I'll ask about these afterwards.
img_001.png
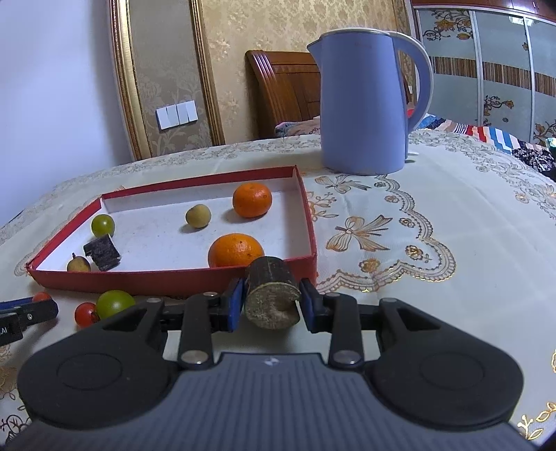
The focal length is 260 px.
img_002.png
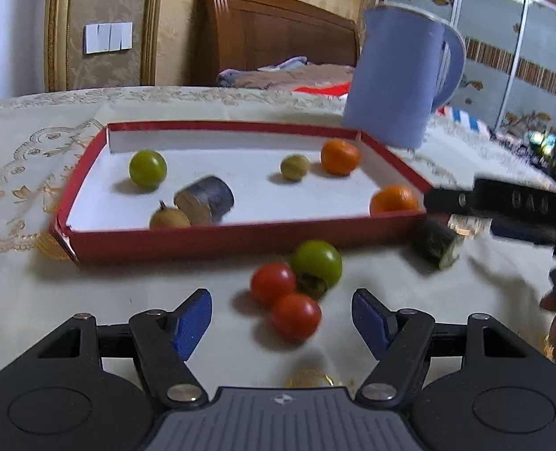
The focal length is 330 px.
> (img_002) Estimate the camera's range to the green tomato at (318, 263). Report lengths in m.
0.202 m
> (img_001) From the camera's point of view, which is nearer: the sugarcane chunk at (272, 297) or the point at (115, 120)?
the sugarcane chunk at (272, 297)
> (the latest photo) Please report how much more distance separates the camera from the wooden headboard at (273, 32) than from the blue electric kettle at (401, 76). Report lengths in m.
0.969 m
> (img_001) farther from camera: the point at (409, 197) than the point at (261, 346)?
yes
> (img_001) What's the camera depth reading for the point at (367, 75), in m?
0.321 m
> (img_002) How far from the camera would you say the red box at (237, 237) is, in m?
0.213 m
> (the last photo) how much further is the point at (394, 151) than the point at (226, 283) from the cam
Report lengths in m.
0.286 m
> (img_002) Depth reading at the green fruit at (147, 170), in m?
0.272 m
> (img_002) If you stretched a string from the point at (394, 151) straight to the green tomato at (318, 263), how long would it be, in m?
0.363 m
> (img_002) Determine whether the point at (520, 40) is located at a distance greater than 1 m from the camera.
yes
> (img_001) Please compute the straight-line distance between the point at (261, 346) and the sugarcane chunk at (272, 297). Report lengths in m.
0.055 m
